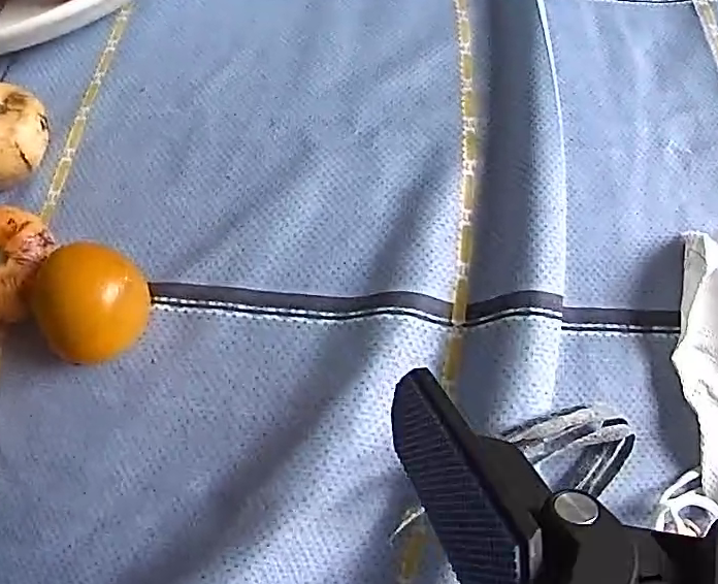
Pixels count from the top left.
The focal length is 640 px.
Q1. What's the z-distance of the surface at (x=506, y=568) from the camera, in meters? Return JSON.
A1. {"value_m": 0.080}

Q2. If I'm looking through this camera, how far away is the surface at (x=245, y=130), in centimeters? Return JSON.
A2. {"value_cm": 23.5}

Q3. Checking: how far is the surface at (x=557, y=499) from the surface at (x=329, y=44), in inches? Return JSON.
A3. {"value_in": 8.6}

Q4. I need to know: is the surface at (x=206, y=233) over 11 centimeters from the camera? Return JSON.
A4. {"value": true}

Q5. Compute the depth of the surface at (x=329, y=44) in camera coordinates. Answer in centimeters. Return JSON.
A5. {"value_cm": 25.5}

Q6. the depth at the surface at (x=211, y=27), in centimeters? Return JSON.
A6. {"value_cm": 25.8}

